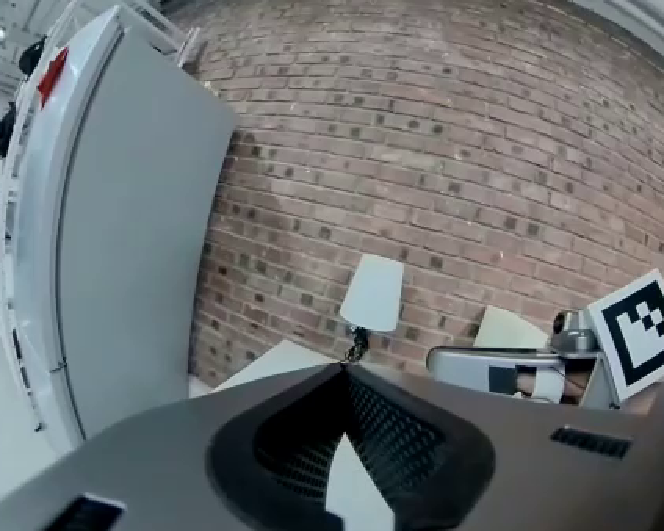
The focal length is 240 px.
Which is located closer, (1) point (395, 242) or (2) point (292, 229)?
(1) point (395, 242)

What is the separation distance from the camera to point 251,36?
0.80m

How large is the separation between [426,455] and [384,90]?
914 millimetres

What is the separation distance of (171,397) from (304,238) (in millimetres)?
863

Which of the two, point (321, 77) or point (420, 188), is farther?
point (321, 77)

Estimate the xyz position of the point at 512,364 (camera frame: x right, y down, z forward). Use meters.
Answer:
(0.122, 0.070, 0.132)

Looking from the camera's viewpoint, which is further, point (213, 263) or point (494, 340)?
point (213, 263)

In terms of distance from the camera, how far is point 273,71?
783 mm

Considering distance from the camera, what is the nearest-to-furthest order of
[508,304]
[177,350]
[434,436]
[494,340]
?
[434,436] → [494,340] → [508,304] → [177,350]

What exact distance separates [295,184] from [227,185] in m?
0.29

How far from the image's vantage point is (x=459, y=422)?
56mm

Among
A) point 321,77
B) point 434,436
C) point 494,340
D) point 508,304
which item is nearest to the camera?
point 434,436

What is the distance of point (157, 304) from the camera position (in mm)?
695

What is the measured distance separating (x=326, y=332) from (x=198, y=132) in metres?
0.78

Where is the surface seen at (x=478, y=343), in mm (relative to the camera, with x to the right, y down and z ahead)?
(441, 247, 635)

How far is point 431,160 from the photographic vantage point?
65.9 centimetres

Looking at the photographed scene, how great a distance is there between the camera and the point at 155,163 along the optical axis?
54.5 cm

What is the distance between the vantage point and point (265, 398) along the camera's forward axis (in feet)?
0.25

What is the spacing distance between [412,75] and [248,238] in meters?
0.83

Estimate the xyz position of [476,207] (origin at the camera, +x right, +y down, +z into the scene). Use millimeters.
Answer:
(441, -173, 634)

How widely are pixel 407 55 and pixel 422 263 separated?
29.47 inches

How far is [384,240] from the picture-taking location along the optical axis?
720mm

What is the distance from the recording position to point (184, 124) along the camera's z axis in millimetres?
575
